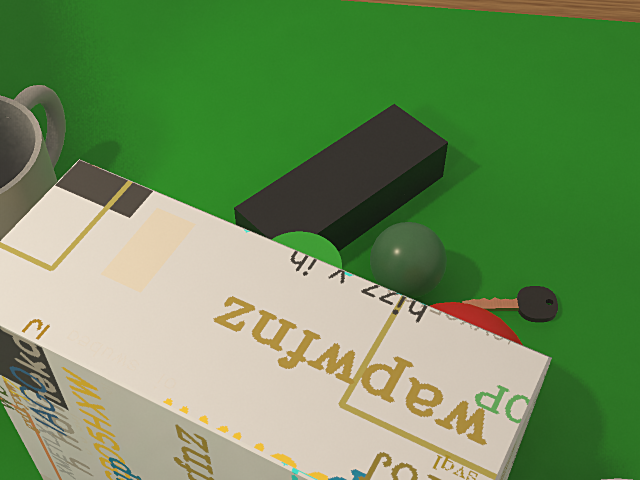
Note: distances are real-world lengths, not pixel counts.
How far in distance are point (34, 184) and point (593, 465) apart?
0.970ft

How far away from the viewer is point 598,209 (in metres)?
0.529

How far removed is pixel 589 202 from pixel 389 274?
0.143m

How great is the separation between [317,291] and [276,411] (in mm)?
39

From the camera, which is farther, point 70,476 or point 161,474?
point 70,476

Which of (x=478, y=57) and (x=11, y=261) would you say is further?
(x=478, y=57)

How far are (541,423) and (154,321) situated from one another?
25.4 cm

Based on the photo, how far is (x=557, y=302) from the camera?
48.4 cm

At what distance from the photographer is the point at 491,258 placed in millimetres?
507

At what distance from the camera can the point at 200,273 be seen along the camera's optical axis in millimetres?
261

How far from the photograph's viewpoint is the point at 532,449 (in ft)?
1.427

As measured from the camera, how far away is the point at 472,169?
54.9 cm

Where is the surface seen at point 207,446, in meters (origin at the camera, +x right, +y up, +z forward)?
(-0.029, -0.054, 0.240)

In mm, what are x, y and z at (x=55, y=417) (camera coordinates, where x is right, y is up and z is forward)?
(-82, -55, 285)

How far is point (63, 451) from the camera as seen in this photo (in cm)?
30.8

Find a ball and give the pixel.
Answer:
(408, 259)

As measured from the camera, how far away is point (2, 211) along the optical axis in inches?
17.12

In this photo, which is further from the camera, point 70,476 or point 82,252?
point 70,476
